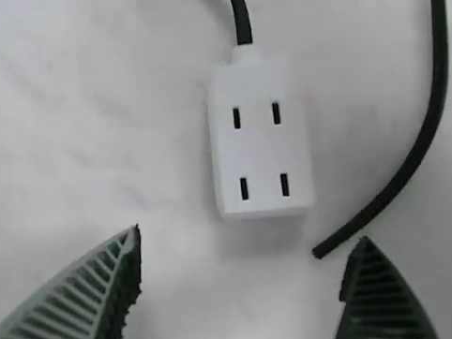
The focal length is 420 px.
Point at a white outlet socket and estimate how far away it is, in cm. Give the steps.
Pixel: (255, 151)
Opposite edges: (248, 45), (267, 216)
Span in the image = sqrt((267 - 248)^2 + (216 - 45)^2) = 172 px
Physical span ≈ 6.2 cm
Distance = focal length * physical span / span in the image = 420 * 6.2 / 172 = 15.1 cm
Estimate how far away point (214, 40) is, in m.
0.16
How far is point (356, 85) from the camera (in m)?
0.15
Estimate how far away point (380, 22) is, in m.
0.15
